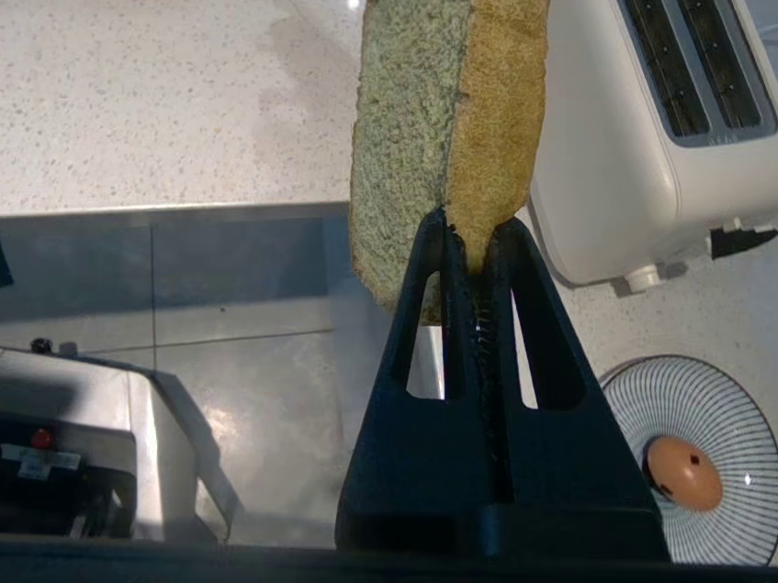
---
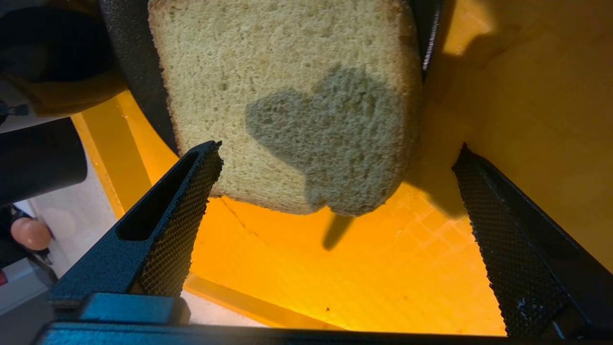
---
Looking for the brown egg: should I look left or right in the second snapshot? Left
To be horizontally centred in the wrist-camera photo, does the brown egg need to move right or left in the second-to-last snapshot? Left
